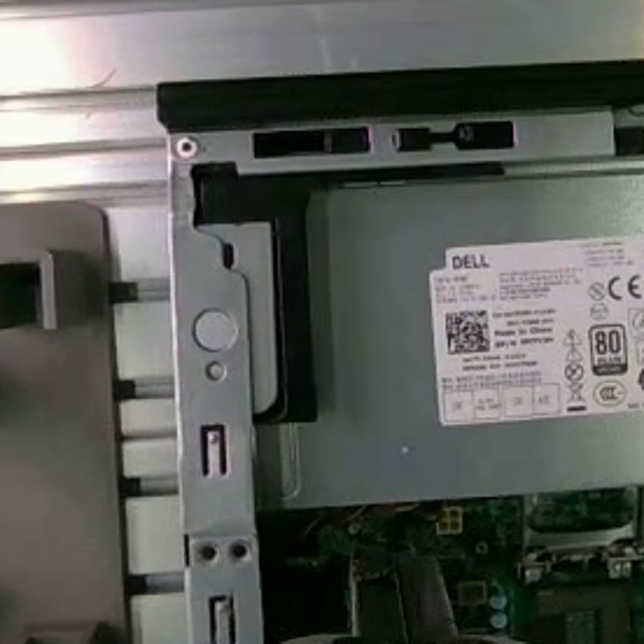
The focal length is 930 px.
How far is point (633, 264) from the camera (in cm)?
22.4
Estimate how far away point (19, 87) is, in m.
0.382
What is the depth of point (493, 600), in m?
0.357
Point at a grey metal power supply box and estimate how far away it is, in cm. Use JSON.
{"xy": [530, 360], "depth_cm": 22.3}
